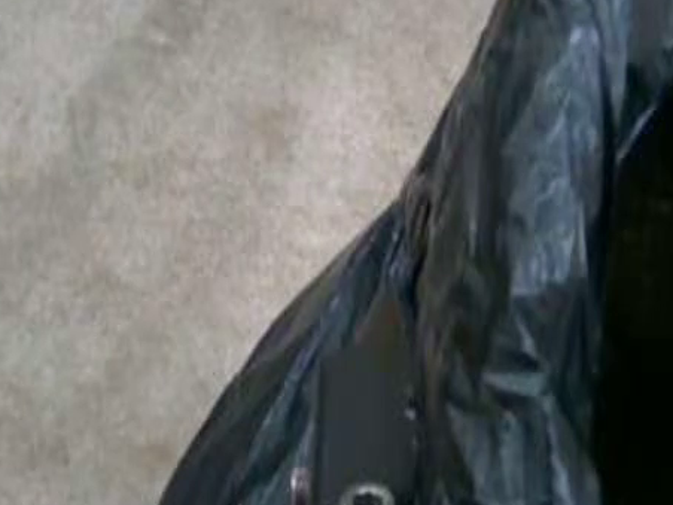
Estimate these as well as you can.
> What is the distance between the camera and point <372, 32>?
32 in
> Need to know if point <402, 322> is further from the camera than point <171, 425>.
no
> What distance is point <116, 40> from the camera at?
27 in
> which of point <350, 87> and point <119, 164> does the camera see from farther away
point <350, 87>
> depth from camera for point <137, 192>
23 in
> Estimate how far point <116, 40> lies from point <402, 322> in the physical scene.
24 in
